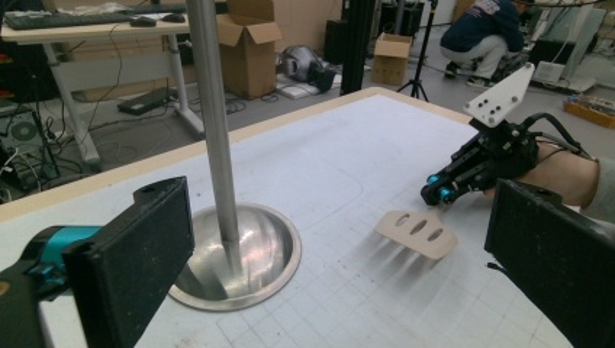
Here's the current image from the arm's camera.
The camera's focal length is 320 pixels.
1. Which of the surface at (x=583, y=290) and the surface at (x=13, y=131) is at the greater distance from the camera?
the surface at (x=13, y=131)
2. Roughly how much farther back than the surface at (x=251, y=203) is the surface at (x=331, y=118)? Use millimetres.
239 mm
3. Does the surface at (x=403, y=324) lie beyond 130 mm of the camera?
yes
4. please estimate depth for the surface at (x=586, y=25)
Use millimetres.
2777 mm
